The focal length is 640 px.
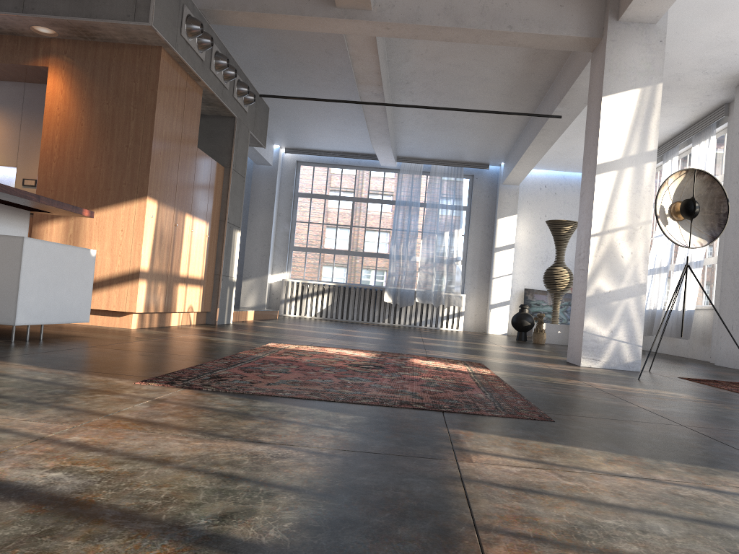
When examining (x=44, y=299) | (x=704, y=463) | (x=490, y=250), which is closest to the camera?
(x=704, y=463)

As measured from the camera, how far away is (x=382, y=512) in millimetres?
1314

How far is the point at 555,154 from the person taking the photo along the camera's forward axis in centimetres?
1360

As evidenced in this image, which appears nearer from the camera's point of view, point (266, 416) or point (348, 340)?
point (266, 416)

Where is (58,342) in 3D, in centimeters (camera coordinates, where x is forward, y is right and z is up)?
(422, -223, -34)

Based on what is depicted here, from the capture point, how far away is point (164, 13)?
5873 mm

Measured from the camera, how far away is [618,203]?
6.34 metres

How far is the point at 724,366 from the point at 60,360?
326 inches

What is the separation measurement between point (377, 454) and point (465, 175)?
14.0m

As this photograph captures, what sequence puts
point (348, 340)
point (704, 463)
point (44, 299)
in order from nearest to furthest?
point (704, 463) → point (44, 299) → point (348, 340)

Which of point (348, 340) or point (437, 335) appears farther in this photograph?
point (437, 335)

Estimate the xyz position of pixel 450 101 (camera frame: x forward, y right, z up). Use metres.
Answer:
(10.79, 0.91, 3.20)

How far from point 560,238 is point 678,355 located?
2.94 meters

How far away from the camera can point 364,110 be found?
10.1m

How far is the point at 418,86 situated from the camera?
10.2 meters

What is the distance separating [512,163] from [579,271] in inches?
278

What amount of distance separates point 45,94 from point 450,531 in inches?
280

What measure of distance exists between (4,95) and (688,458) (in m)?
7.31

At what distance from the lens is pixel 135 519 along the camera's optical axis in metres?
1.15

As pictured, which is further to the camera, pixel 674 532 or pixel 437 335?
pixel 437 335

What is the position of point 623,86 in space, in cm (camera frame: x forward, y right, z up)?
(637, 226, 204)

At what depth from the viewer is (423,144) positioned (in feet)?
45.2

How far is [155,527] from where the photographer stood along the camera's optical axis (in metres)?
1.12
